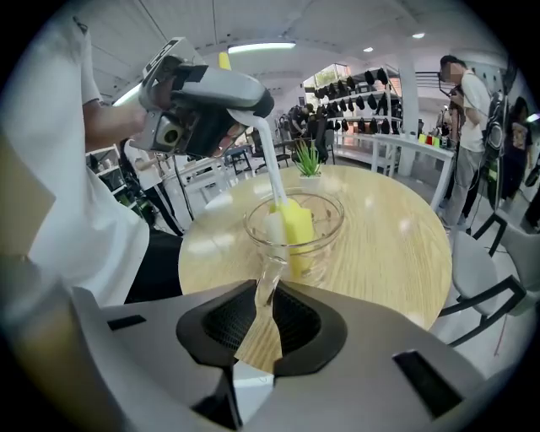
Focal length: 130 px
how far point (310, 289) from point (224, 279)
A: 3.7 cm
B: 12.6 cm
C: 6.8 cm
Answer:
B: 12.6 cm
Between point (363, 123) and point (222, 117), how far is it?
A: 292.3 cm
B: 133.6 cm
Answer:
A: 292.3 cm
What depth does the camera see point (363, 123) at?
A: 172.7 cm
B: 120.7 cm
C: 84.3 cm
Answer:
A: 172.7 cm
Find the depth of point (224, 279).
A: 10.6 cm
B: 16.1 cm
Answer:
B: 16.1 cm
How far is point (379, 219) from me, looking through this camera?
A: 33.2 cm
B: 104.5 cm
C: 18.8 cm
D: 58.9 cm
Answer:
C: 18.8 cm
